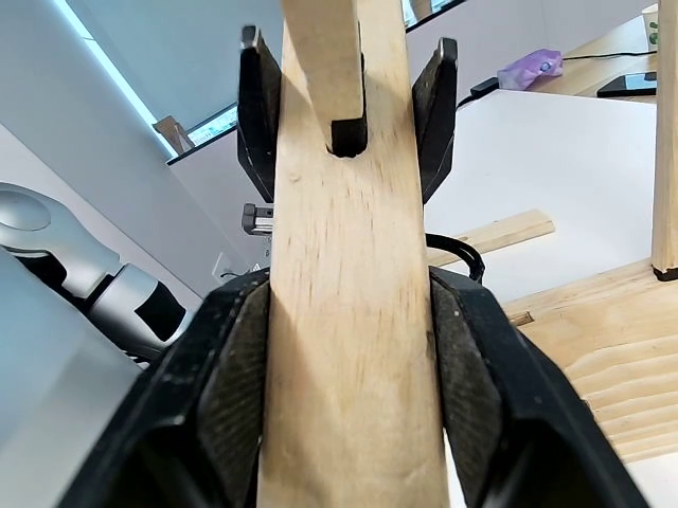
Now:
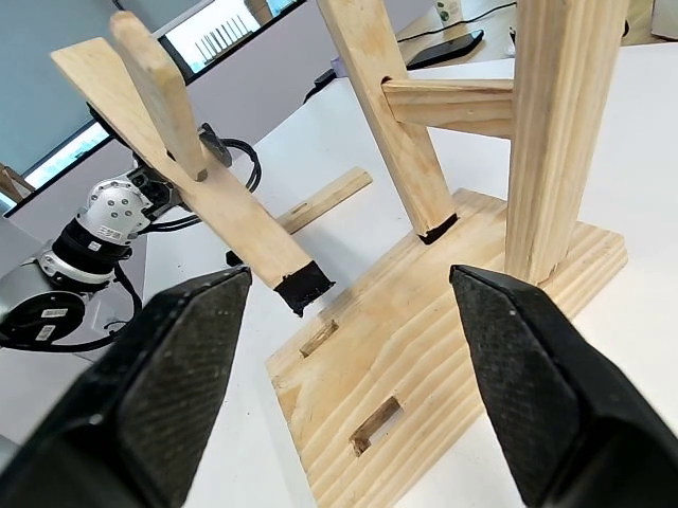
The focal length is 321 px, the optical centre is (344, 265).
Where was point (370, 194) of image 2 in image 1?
[553, 248]
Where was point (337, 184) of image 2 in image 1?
[508, 224]
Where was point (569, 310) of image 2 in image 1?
out of view
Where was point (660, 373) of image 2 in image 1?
out of view
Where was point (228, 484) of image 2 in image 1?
out of view
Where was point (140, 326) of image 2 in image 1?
on the gripper
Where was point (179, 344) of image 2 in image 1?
on the gripper
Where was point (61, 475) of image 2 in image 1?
on the gripper
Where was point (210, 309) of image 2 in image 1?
on the gripper
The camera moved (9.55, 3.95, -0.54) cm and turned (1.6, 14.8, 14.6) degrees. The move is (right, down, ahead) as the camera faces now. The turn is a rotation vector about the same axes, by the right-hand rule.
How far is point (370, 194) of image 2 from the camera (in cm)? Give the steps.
Match in image 1: (553, 248)
Lens distortion: small
Corrected for the turn = (553, 248) rotated by (-1.6, -14.8, -14.6) degrees = (442, 222)
Disparity in x = 442 - 370 = 72 px
Pixels from centre = 442 - 344 = 98 px
Depth = (focal length * move right - pixels from centre * move ahead) / disparity = (321 * 9.55 - 98 * (-0.54)) / 72 = (3065.55 - (-52.92)) / 72 = 3118.47 / 72 = 43.3 cm
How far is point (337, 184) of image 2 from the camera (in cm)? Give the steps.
Match in image 1: (508, 224)
Lens distortion: small
Corrected for the turn = (508, 224) rotated by (-1.6, -14.8, -14.6) degrees = (401, 210)
Disparity in x = 401 - 337 = 64 px
Pixels from centre = 401 - 344 = 57 px
Depth = (focal length * move right - pixels from centre * move ahead) / disparity = (321 * 9.55 - 57 * (-0.54)) / 64 = (3065.55 - (-30.78)) / 64 = 3096.33 / 64 = 48.4 cm
